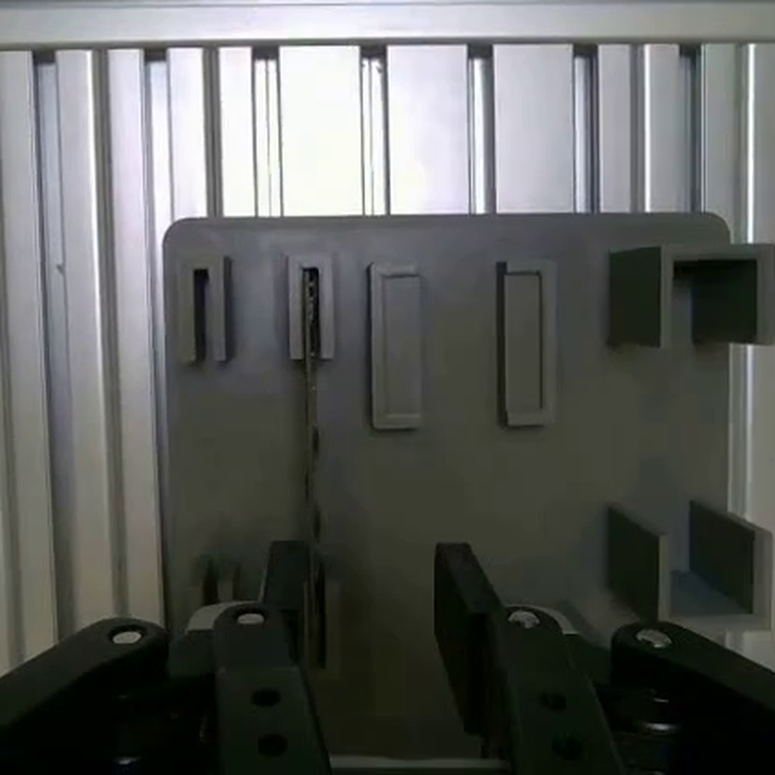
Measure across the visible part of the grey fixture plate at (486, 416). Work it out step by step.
Real size ≈ 20.8 cm
Edges: (165, 484), (726, 484)
Size in the image = 726 − 165 = 561 px
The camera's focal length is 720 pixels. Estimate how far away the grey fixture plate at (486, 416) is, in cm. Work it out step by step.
Distance = focal length × real size ÷ size in the image = 720 × 20.8 ÷ 561 = 26.7 cm
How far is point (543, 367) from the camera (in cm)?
25.4
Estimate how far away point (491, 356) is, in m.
0.261
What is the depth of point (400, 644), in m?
0.266
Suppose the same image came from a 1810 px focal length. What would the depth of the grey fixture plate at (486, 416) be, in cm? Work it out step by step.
Distance = focal length × real size ÷ size in the image = 1810 × 20.8 ÷ 561 = 67.1 cm
